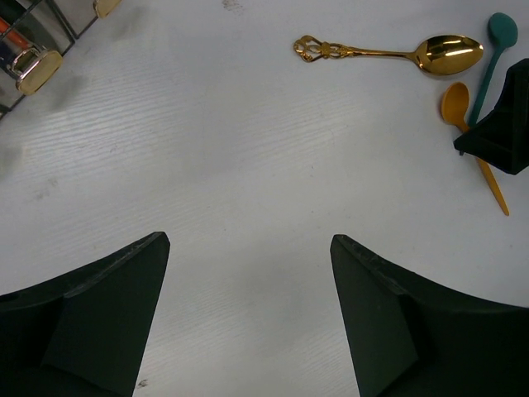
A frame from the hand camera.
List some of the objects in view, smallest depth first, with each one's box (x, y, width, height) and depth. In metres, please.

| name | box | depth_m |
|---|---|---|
| gold spoon | [293, 35, 191, 40] | 0.331 |
| gold spoon | [441, 82, 68, 134] | 0.355 |
| teal spoon | [468, 12, 50, 115] | 0.364 |

